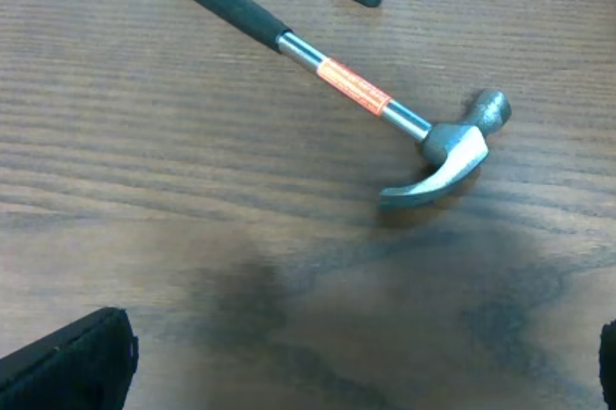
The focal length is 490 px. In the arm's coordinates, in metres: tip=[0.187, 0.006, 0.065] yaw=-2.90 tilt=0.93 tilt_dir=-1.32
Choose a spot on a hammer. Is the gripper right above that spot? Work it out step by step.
Hammer: pixel (336, 70)
Where the gripper would land: (369, 373)
Gap right in the image ≈ -0.015 m
Gap up in the image ≈ 0.118 m
Image right, in the arm's axes = (cos(yaw), sin(yaw)) = (cos(-2.90), sin(-2.90)) = (-0.971, -0.239)
Image up, in the arm's axes = (-sin(yaw), cos(yaw)) = (0.239, -0.971)
Move = gap right × image right + gap up × image up = -0.015 × (-0.971, -0.239) + 0.118 × (0.239, -0.971) = (0.043, -0.111) m
Target = tip + move = (0.187, 0.006) + (0.043, -0.111) = (0.230, -0.105) m
Length of the move = √(0.043² + (-0.111)²) = 0.119 m
Lined up (within 0.02 m)? 0.119 ≥ 0.02, so no
